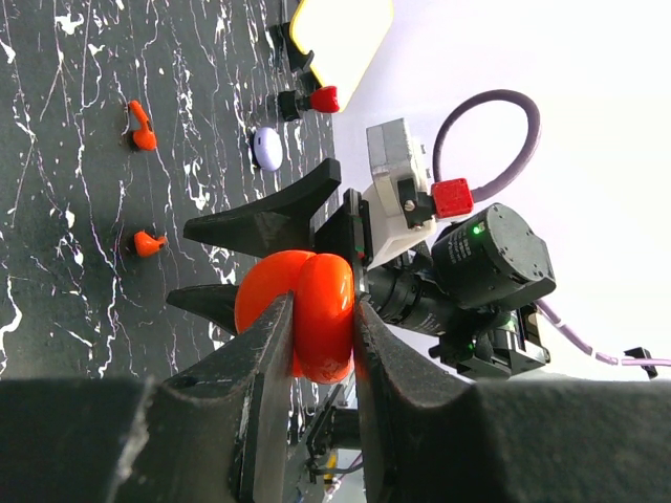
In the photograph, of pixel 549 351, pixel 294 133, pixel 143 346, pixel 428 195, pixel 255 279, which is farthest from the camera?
pixel 294 133

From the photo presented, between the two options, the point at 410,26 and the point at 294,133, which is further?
the point at 410,26

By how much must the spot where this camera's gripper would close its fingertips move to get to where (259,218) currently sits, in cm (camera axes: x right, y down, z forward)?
(-4.6, -4.4, 13.5)

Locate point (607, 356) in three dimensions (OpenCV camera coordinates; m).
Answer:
(0.268, 0.098, 0.389)

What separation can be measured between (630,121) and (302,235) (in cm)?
75.3

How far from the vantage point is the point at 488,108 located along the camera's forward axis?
801 mm

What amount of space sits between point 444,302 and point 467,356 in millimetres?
46

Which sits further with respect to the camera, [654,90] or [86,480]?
[654,90]

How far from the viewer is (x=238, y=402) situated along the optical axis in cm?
6.0

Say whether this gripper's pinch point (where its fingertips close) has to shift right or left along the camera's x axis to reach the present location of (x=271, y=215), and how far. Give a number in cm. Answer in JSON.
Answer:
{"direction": "left", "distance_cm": 3.7}

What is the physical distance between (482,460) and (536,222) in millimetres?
863

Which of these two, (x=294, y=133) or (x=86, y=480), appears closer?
(x=86, y=480)

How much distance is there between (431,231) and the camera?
22.6cm

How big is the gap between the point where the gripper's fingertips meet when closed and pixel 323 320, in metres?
0.019

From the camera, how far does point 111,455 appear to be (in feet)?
0.105

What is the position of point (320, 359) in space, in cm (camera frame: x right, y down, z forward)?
(-0.2, 3.4, 13.3)

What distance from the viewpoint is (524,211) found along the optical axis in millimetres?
801

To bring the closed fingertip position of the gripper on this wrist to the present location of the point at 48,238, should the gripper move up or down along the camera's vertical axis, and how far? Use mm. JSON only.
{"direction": "up", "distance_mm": 27}

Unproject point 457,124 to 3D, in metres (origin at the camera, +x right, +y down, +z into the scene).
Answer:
(0.259, -0.260, 0.818)

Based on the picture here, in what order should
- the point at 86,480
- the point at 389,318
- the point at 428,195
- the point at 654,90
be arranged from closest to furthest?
the point at 86,480 < the point at 428,195 < the point at 389,318 < the point at 654,90

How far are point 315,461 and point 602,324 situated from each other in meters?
0.606

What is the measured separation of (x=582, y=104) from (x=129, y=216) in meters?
0.816

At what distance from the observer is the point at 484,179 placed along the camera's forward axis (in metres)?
0.815

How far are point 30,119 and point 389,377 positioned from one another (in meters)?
0.223

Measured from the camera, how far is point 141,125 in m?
0.268

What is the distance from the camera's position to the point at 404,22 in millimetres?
827

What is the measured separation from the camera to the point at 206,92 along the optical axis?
369mm
